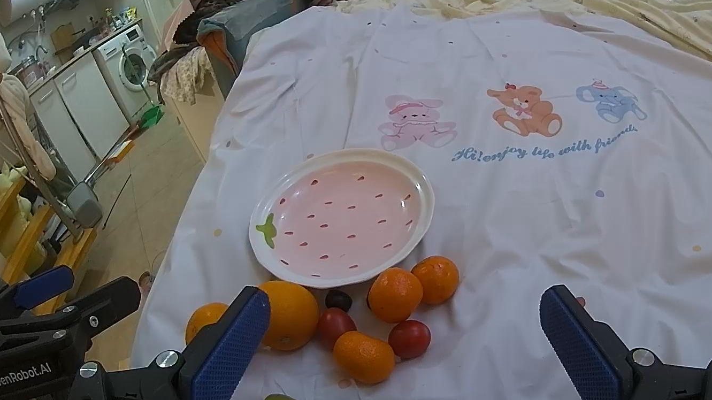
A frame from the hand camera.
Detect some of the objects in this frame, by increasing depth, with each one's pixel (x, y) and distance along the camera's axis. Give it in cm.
1. large orange: [368, 360], 20.6 cm
2. large orange: [209, 313], 22.4 cm
3. red tomato: [409, 339], 22.9 cm
4. large orange: [295, 312], 23.5 cm
5. large orange: [396, 292], 23.6 cm
6. red tomato: [334, 322], 24.8 cm
7. large orange: [438, 276], 26.4 cm
8. green fruit: [334, 298], 27.2 cm
9. pink strawberry plate: [345, 217], 36.3 cm

